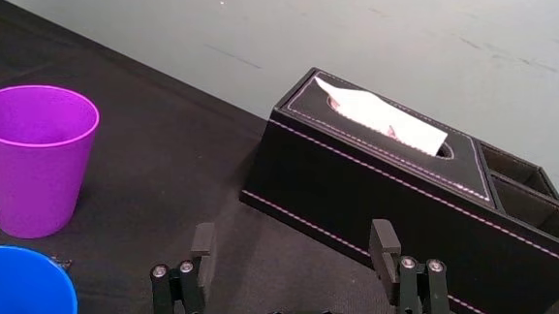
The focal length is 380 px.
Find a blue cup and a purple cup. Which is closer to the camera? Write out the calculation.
Blue cup: pixel (15, 293), depth: about 15.5 cm
Purple cup: pixel (34, 129), depth: about 25.2 cm
Depths: 15.5 < 25.2
Closer to the camera: blue cup
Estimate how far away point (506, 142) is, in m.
0.632
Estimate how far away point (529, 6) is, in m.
0.552
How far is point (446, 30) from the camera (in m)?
0.599
